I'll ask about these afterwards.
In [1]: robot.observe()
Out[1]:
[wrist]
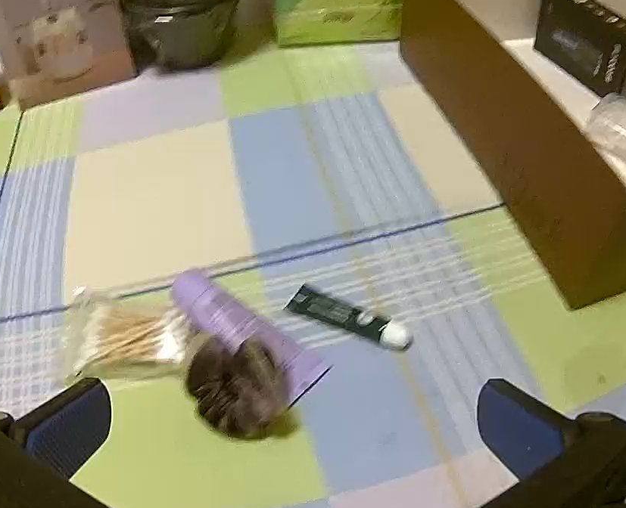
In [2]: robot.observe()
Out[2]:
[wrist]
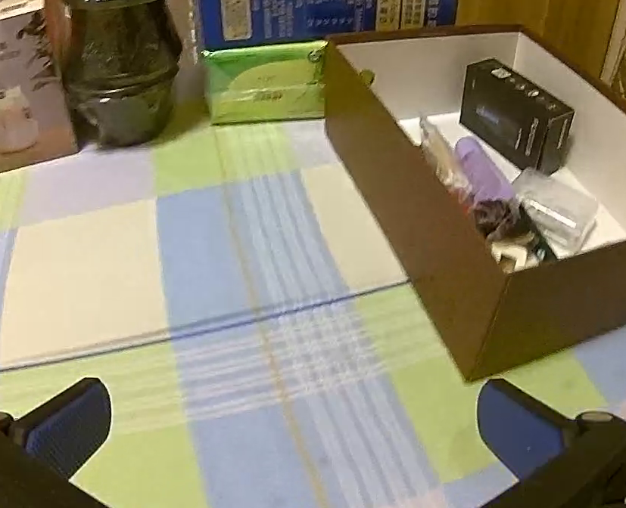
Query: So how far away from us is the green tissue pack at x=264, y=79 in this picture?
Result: approx. 58.5 cm
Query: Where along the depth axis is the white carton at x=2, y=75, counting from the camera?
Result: approx. 48.1 cm
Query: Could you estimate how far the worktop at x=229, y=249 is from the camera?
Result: approx. 48.5 cm
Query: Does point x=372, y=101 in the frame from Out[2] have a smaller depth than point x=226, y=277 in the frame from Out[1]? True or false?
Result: false
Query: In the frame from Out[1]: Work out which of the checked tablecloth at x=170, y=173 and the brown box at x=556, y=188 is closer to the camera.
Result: the brown box
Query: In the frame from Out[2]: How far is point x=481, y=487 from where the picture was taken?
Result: approx. 33.2 cm
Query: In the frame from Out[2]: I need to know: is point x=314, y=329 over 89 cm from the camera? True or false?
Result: false
